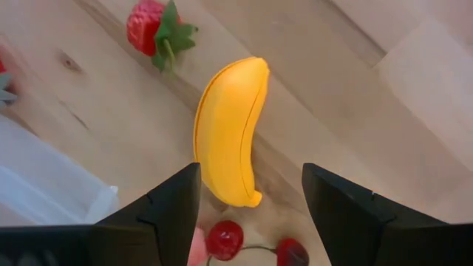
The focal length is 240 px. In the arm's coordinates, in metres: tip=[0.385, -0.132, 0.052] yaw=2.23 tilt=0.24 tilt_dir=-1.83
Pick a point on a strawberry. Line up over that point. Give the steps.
Strawberry: at (158, 34)
Going straight down, the gripper lands at: (263, 145)
Gap right in the picture ≈ -0.058 m
Gap up in the picture ≈ 0.068 m
Picture right, in the arm's axes = (cos(yaw), sin(yaw)) = (cos(2.23), sin(2.23)) = (-0.612, 0.790)
Picture up, in the arm's axes = (-sin(yaw), cos(yaw)) = (-0.790, -0.612)
Move = gap right × picture right + gap up × picture up = -0.058 × (-0.612, 0.790) + 0.068 × (-0.790, -0.612) = (-0.018, -0.087) m
Target = tip + move = (0.385, -0.132) + (-0.018, -0.087) = (0.367, -0.219) m
Distance to move = √((-0.018)² + (-0.087)²) = 0.089 m
Lined up to begin with (within 0.02 m)? 0.089 ≥ 0.02, so no
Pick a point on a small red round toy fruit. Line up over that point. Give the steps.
Small red round toy fruit: at (224, 241)
Going straight down, the gripper lands at: (263, 145)
Gap right in the picture ≈ -0.024 m
Gap up in the picture ≈ -0.064 m
Picture right, in the arm's axes = (cos(yaw), sin(yaw)) = (cos(2.23), sin(2.23)) = (-0.612, 0.790)
Picture up, in the arm's axes = (-sin(yaw), cos(yaw)) = (-0.790, -0.612)
Move = gap right × picture right + gap up × picture up = -0.024 × (-0.612, 0.790) + (-0.064) × (-0.790, -0.612) = (0.065, 0.020) m
Target = tip + move = (0.385, -0.132) + (0.065, 0.020) = (0.450, -0.112) m
Distance to move = √(0.065² + 0.020²) = 0.068 m
Lined up to begin with (within 0.02 m)? 0.068 ≥ 0.02, so no
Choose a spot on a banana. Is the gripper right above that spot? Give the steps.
Banana: at (232, 100)
Going straight down, the gripper lands at: (263, 145)
Gap right in the picture ≈ -0.016 m
Gap up in the picture ≈ 0.031 m
Picture right, in the arm's axes = (cos(yaw), sin(yaw)) = (cos(2.23), sin(2.23)) = (-0.612, 0.790)
Picture up, in the arm's axes = (-sin(yaw), cos(yaw)) = (-0.790, -0.612)
Move = gap right × picture right + gap up × picture up = -0.016 × (-0.612, 0.790) + 0.031 × (-0.790, -0.612) = (-0.015, -0.032) m
Target = tip + move = (0.385, -0.132) + (-0.015, -0.032) = (0.370, -0.164) m
Distance to move = √((-0.015)² + (-0.032)²) = 0.035 m
Lined up (within 0.02 m)? 0.035 ≥ 0.02, so no
